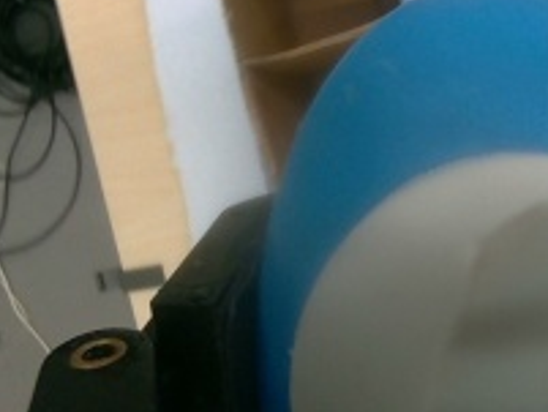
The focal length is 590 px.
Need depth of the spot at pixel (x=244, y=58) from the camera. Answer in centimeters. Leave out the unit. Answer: 34.2
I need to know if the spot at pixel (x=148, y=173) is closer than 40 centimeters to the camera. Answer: No.
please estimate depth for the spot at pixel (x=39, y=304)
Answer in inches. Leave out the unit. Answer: 55.7
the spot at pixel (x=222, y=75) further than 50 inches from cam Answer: No.
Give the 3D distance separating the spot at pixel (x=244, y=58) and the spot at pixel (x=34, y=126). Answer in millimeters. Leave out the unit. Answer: 1116
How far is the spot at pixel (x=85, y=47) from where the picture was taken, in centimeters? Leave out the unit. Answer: 57.2
